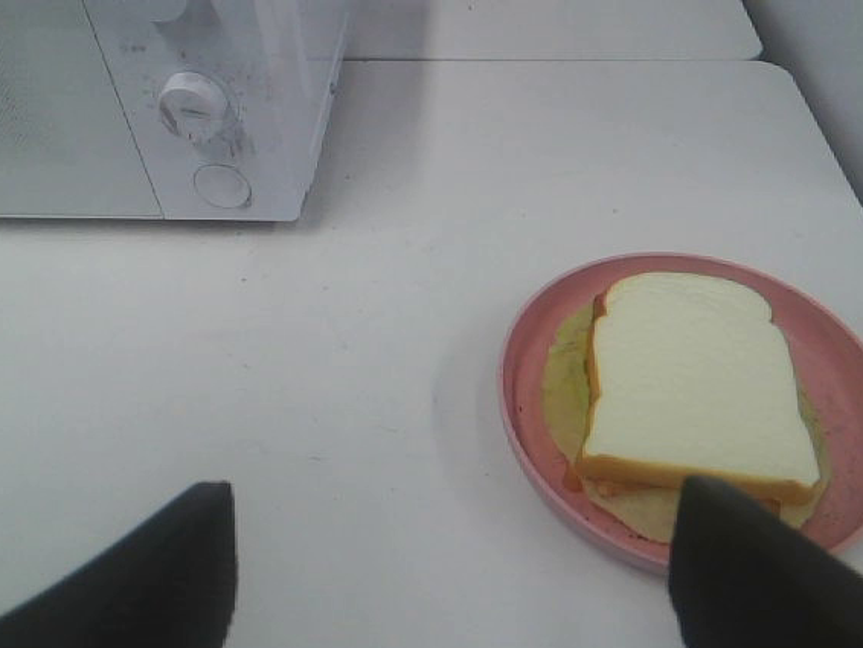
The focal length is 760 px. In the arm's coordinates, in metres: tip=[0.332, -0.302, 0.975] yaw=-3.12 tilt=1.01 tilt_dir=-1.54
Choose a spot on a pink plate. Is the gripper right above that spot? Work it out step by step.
Pink plate: pixel (845, 384)
Going straight down, the gripper lands: below the image
Gap right in the image ~ 0.219 m
Gap up in the image ~ 0.184 m
Image right, in the arm's axes = (cos(yaw), sin(yaw)) = (cos(-3.12), sin(-3.12)) = (-1.000, -0.022)
Image up, in the arm's axes = (-sin(yaw), cos(yaw)) = (0.022, -1.000)
Move = gap right * image right + gap up * image up = 0.219 * (-1.000, -0.022) + 0.184 * (0.022, -1.000) = (-0.215, -0.189) m
New position = tip + move = (0.332, -0.302) + (-0.215, -0.189) = (0.117, -0.491) m
Length of the move = sqrt((-0.215)**2 + (-0.189)**2) = 0.286 m
Lined up (within 0.02 m)? 0.286 >= 0.02, so no
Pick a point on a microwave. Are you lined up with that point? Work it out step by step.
Microwave: pixel (113, 107)
Going straight down, the gripper lands: below the image
Gap right in the image ~ -0.198 m
Gap up in the image ~ 0.336 m
Image right, in the arm's axes = (cos(yaw), sin(yaw)) = (cos(-3.12), sin(-3.12)) = (-1.000, -0.022)
Image up, in the arm's axes = (-sin(yaw), cos(yaw)) = (0.022, -1.000)
Move = gap right * image right + gap up * image up = -0.198 * (-1.000, -0.022) + 0.336 * (0.022, -1.000) = (0.205, -0.332) m
New position = tip + move = (0.332, -0.302) + (0.205, -0.332) = (0.537, -0.634) m
Length of the move = sqrt(0.205**2 + (-0.332)**2) = 0.390 m
Lined up (within 0.02 m)? 0.390 >= 0.02, so no
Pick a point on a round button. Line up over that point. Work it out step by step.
Round button: pixel (221, 186)
Going straight down, the gripper lands: below the image
Gap right in the image ~ -0.146 m
Gap up in the image ~ 0.330 m
Image right, in the arm's axes = (cos(yaw), sin(yaw)) = (cos(-3.12), sin(-3.12)) = (-1.000, -0.022)
Image up, in the arm's axes = (-sin(yaw), cos(yaw)) = (0.022, -1.000)
Move = gap right * image right + gap up * image up = -0.146 * (-1.000, -0.022) + 0.330 * (0.022, -1.000) = (0.153, -0.327) m
New position = tip + move = (0.332, -0.302) + (0.153, -0.327) = (0.485, -0.629) m
Length of the move = sqrt(0.153**2 + (-0.327)**2) = 0.361 m
Lined up before the move (within 0.02 m)? 0.361 >= 0.02, so no
